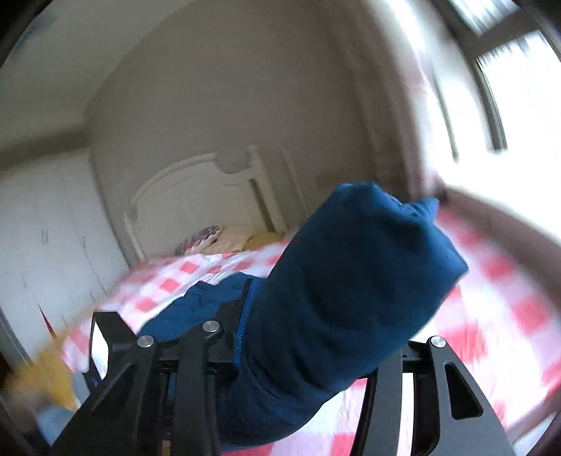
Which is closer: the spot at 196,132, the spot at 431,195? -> The spot at 431,195 is closer to the camera.
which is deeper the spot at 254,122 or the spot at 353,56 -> The spot at 254,122 lies farther out.
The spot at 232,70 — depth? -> 113.5 cm, roughly.
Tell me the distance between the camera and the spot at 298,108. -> 112.8 cm from the camera.
